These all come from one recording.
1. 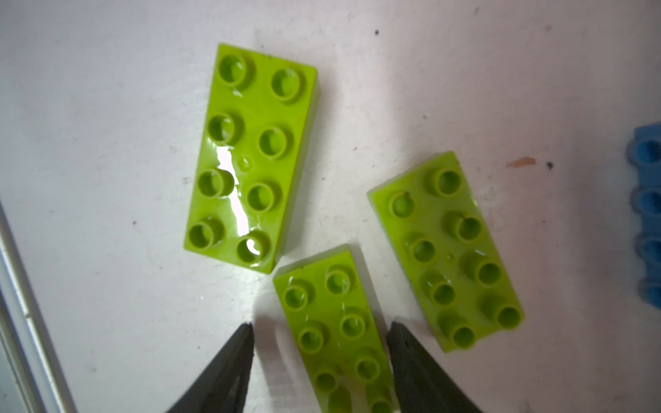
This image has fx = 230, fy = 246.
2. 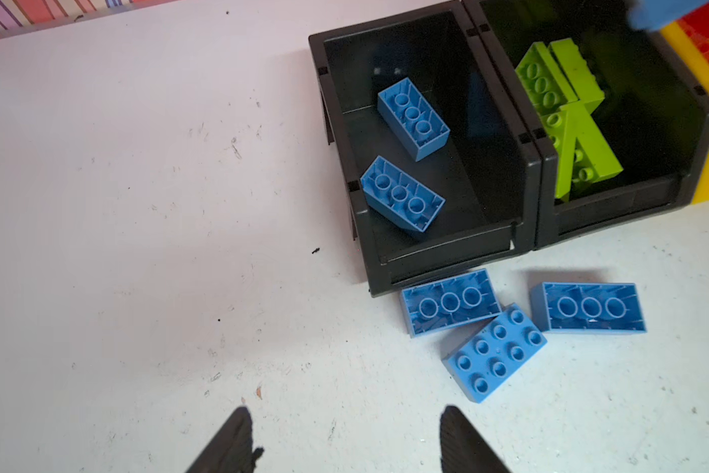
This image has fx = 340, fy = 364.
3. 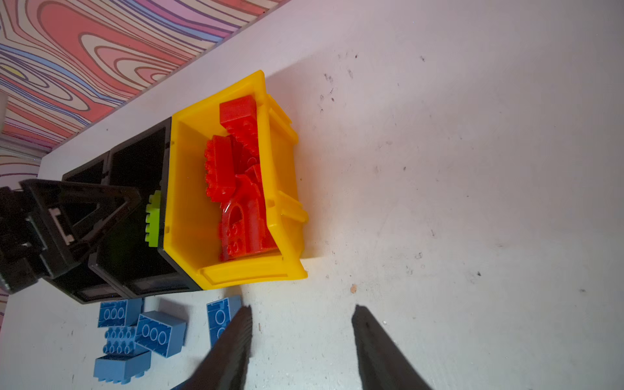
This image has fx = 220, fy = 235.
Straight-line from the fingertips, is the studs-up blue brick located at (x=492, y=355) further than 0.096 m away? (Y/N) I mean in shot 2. Y
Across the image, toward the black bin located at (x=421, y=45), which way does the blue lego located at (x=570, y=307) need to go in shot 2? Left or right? Left
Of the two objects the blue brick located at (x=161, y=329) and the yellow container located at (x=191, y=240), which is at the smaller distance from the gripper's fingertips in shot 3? The yellow container
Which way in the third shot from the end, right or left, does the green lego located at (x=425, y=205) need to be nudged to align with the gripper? Left
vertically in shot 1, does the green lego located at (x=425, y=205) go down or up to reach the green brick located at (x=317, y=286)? Down
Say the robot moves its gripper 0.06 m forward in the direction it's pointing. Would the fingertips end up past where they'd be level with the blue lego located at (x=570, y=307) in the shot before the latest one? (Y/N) N
